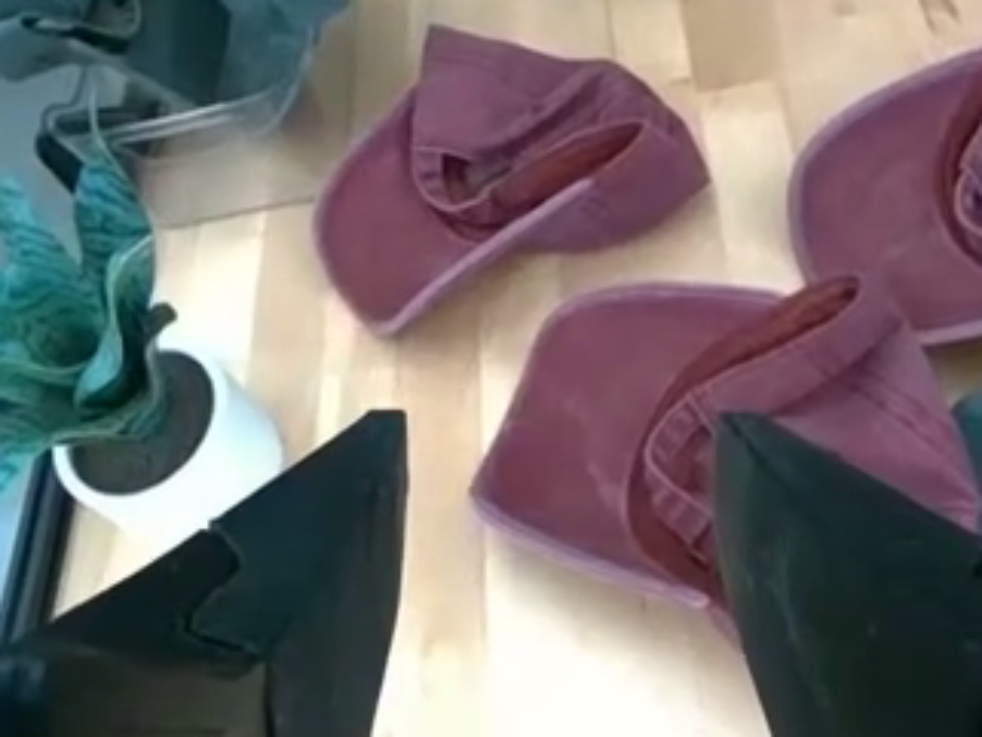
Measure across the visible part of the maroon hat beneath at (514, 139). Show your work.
Real span ~ 21.1 cm
Edge pixels: (316, 218), (646, 88)
Apparent span = sqrt((646 - 316)**2 + (218 - 88)**2) = 355 px
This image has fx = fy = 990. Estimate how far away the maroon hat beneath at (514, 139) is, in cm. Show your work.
Distance from the camera = focal length * real span / apparent span = 990 * 21.1 / 355 = 58.8 cm
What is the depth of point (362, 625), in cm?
8.4
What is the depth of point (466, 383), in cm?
54.4
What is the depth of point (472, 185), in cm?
59.6
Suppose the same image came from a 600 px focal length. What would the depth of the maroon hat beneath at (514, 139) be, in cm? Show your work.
Distance from the camera = focal length * real span / apparent span = 600 * 21.1 / 355 = 35.7 cm
